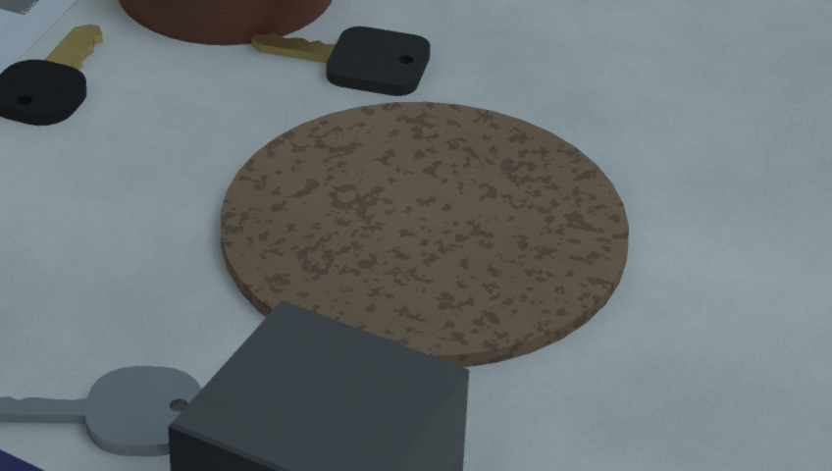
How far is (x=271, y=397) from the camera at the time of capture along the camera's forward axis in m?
0.418

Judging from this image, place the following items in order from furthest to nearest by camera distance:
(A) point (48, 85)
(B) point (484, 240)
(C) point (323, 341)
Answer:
(A) point (48, 85) → (B) point (484, 240) → (C) point (323, 341)

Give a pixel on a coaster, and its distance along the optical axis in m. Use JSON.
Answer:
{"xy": [428, 229], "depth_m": 0.522}

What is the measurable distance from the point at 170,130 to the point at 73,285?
0.211 feet

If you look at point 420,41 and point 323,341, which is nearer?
point 323,341

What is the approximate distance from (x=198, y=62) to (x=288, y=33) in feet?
0.090

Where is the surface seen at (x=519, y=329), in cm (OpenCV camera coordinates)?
(2.3, 2.1, 49.4)

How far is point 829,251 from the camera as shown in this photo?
526 mm

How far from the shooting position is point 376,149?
54.6 centimetres

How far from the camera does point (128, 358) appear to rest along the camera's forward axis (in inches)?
19.23

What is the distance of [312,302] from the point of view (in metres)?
0.499

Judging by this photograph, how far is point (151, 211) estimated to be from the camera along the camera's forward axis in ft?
1.739

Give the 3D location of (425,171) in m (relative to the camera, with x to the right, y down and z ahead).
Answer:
(0.002, -0.016, 0.540)

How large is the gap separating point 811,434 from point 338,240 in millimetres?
119

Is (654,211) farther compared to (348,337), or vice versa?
(654,211)

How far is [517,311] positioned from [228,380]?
9.8cm

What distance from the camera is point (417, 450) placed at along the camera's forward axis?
1.359ft

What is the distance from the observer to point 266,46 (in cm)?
58.3
